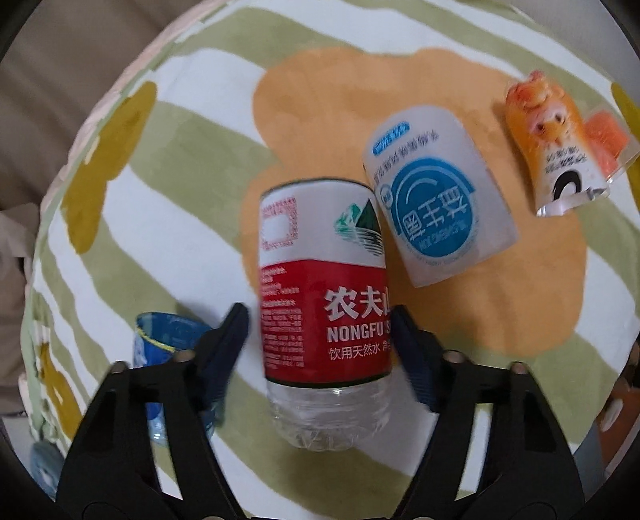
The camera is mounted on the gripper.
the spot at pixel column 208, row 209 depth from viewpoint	15.1 cm
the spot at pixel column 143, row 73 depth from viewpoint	20.3 cm
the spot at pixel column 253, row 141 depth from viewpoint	15.0 cm
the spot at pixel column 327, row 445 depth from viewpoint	8.1 cm
